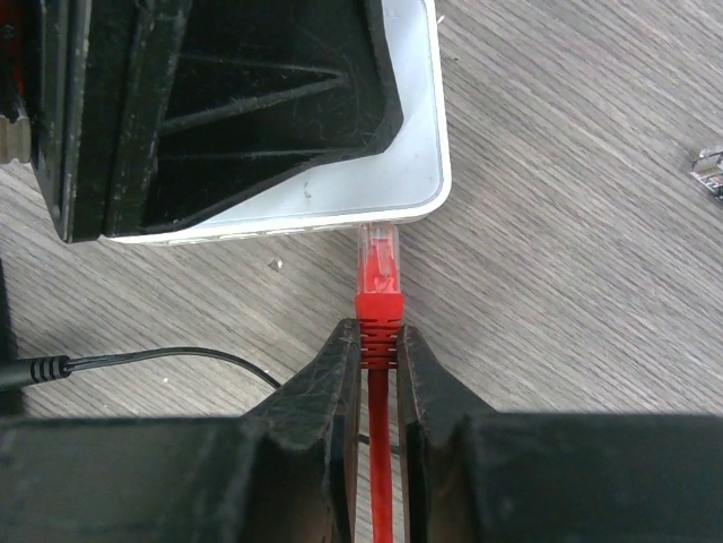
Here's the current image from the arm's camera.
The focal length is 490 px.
> I'm wondering how far the spot at pixel 465,162 is from the spot at pixel 144,171. Report lengths in cm. Tell me briefly.
Around 11.4cm, point to point.
> How do the spot at pixel 554,268 and the spot at pixel 641,507 compare, which is closer to the camera? Answer in a sentence.
The spot at pixel 641,507 is nearer the lens.
> Give the depth of the spot at pixel 20,75 relative to the camera. Report lengths in cm. Tell me briefly.
7.5cm from the camera.
